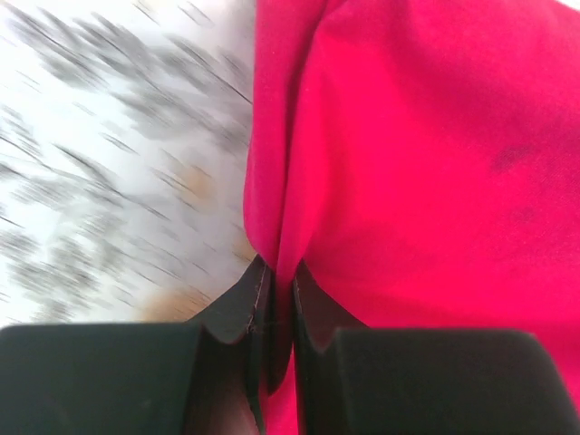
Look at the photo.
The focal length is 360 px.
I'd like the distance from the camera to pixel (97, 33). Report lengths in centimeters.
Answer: 12.7 centimeters.
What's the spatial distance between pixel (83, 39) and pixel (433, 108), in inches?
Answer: 5.0 inches.
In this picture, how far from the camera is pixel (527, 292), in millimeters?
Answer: 148 millimeters.
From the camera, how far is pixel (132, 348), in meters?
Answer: 0.032 meters.
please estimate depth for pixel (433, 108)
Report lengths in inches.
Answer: 4.8 inches.
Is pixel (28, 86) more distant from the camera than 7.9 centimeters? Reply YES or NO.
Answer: YES.
